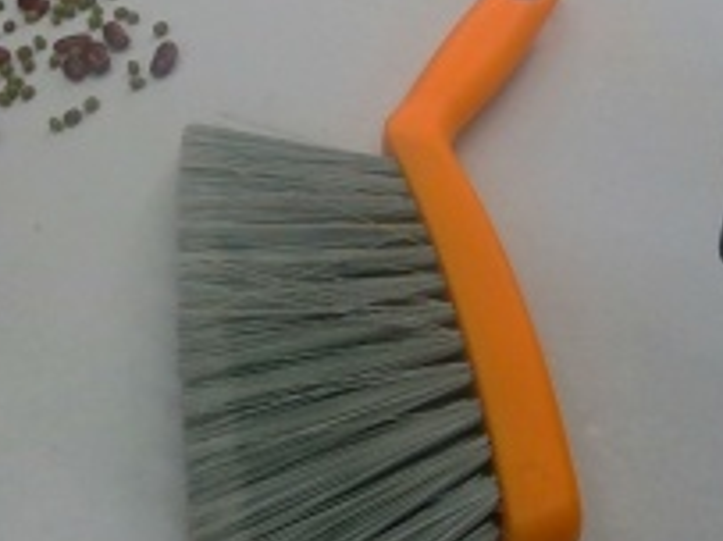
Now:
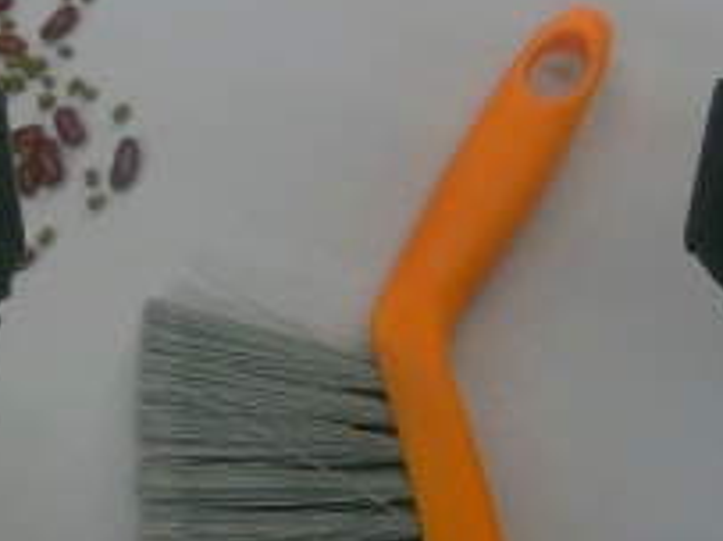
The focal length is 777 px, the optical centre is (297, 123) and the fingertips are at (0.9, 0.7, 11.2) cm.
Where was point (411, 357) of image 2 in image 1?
[424, 152]
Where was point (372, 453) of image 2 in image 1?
[394, 211]
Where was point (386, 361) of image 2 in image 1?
[402, 156]
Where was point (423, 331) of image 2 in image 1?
[433, 137]
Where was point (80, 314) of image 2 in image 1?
[121, 155]
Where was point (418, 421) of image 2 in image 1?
[434, 184]
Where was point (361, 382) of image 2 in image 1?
[381, 169]
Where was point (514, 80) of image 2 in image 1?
out of view
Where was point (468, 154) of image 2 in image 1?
[461, 34]
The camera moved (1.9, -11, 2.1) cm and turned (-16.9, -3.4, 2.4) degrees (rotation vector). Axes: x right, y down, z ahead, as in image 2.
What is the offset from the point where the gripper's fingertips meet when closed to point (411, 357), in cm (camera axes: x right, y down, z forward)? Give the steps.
In image 1: (424, 152)
Lens distortion: small
Corrected for the turn = (424, 152) rotated by (16.9, 3.4, -2.4) degrees = (474, -90)
Shift in y = -90 - 357 = -447 px
Pixels from centre = -90 - 123 = -213 px
Depth = (focal length * move down - pixels from centre * move ahead) / shift = (777 * (-11) - (-213) * 2.1) / (-447) = (-8547 - (-447.3)) / (-447) = -8099.7 / (-447) = 18.1 cm
Right of the camera = (x - centre x) * depth / focal length = (411 - 297) * 18.1 / 777 = 2.7 cm
Down from the camera = (y - centre y) * depth / focal length = (357 - 123) * 18.1 / 777 = 5.5 cm
Offset = (right, down, depth) - fingertips = (2.7, 5.5, 18.1) - (0.9, 0.7, 11.2) = (1.8, 4.8, 6.9) cm
Between the fingers? no
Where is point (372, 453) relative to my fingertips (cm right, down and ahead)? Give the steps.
In image 1: (394, 211)
Lens distortion: small
Corrected for the turn = (394, 211) rotated by (16.9, 3.4, -2.4) degrees = (442, -26)
Shift in y = -26 - 453 = -479 px
Pixels from centre = -26 - 123 = -149 px
Depth = (focal length * move down - pixels from centre * move ahead) / shift = (777 * (-11) - (-149) * 2.1) / (-479) = (-8547 - (-312.9)) / (-479) = -8234.1 / (-479) = 17.2 cm
Right of the camera = (x - centre x) * depth / focal length = (372 - 297) * 17.2 / 777 = 1.7 cm
Down from the camera = (y - centre y) * depth / focal length = (453 - 123) * 17.2 / 777 = 7.3 cm
Offset = (right, down, depth) - fingertips = (1.7, 7.3, 17.2) - (0.9, 0.7, 11.2) = (0.8, 6.6, 6.0) cm
Between the fingers? no
